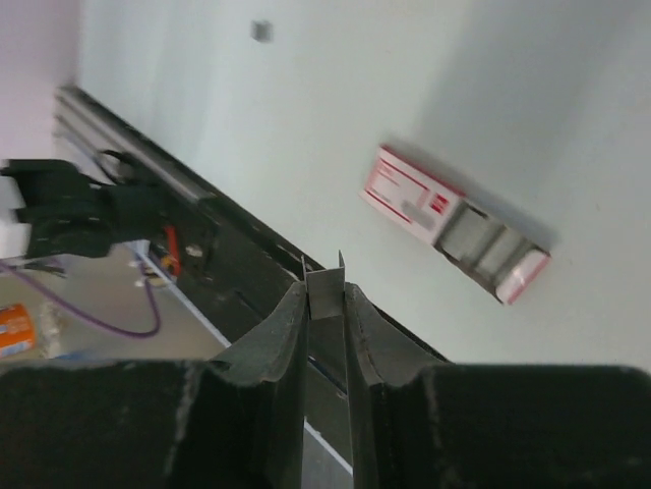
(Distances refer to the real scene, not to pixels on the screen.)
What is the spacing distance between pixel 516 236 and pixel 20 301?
848 mm

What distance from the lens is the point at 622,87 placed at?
195 mm

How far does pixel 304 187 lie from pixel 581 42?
20.9 centimetres

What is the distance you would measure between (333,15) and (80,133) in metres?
0.461

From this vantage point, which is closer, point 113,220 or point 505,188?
point 505,188

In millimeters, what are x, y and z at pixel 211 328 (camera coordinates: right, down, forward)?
(-133, 91, 445)

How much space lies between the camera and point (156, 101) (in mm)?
458

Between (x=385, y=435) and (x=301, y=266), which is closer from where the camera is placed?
(x=385, y=435)

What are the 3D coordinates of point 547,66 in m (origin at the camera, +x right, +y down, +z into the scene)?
(0.118, -0.097, 0.213)

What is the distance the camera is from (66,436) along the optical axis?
3.1 centimetres

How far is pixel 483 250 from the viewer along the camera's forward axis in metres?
0.242

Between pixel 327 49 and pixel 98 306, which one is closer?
pixel 327 49

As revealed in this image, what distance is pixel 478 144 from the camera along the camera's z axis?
0.791ft

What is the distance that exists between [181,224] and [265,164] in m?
0.136

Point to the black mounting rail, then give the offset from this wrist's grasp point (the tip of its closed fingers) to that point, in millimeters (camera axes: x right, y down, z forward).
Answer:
(203,245), offset (-130, -19, 265)

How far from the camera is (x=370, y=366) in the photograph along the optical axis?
0.075 metres

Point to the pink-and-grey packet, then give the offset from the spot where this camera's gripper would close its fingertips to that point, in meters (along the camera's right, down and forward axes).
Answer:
(457,222), offset (0.080, -0.032, 0.099)

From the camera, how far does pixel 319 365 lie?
0.349 m

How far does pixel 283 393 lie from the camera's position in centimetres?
6.3
